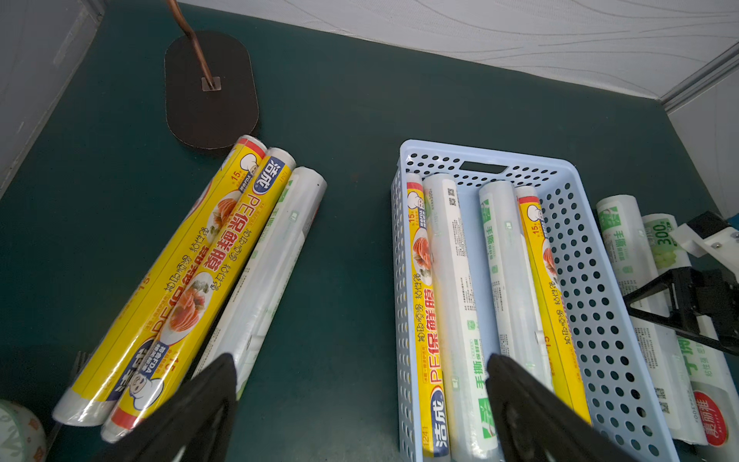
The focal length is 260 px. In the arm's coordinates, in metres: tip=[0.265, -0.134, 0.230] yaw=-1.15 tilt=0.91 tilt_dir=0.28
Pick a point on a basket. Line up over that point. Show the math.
Basket: at (624, 408)
Where the gripper would land: (331, 355)
Error right in the picture ≈ 0.315 m
Error up in the picture ≈ -0.051 m
Picture right, in the arm's axes = (cos(yaw), sin(yaw)) = (cos(-1.15), sin(-1.15)) = (0.408, -0.913)
Picture up, in the arm's axes = (-sin(yaw), cos(yaw)) = (0.913, 0.408)
Move = error right × picture right + error up × picture up = 0.315 × (0.408, -0.913) + (-0.051) × (0.913, 0.408) = (0.082, -0.308) m
Goal = tip + move = (0.265, -0.134) + (0.082, -0.308) = (0.347, -0.442) m
Distance to move = √(0.082² + (-0.308)²) = 0.319 m
Already lined up (within 0.02 m)? 0.319 ≥ 0.02, so no
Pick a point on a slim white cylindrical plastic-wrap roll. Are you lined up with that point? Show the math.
Slim white cylindrical plastic-wrap roll: at (473, 437)
Where the gripper would land: (331, 355)
Error right in the picture ≈ 0.136 m
Error up in the picture ≈ -0.066 m
Picture right, in the arm's axes = (cos(yaw), sin(yaw)) = (cos(-1.15), sin(-1.15)) = (0.408, -0.913)
Picture up, in the arm's axes = (-sin(yaw), cos(yaw)) = (0.913, 0.408)
Move = error right × picture right + error up × picture up = 0.136 × (0.408, -0.913) + (-0.066) × (0.913, 0.408) = (-0.005, -0.151) m
Goal = tip + move = (0.265, -0.134) + (-0.005, -0.151) = (0.260, -0.285) m
Distance to move = √((-0.005)² + (-0.151)²) = 0.151 m
Lined up (within 0.02 m)? 0.151 ≥ 0.02, so no
